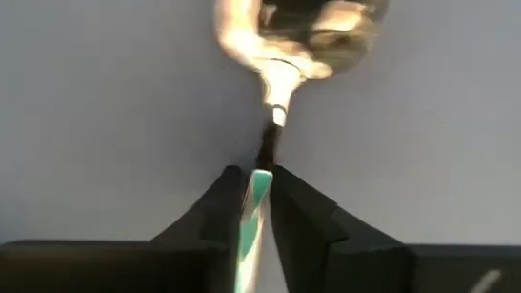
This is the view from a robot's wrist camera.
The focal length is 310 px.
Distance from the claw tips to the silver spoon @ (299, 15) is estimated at 2.3 in.
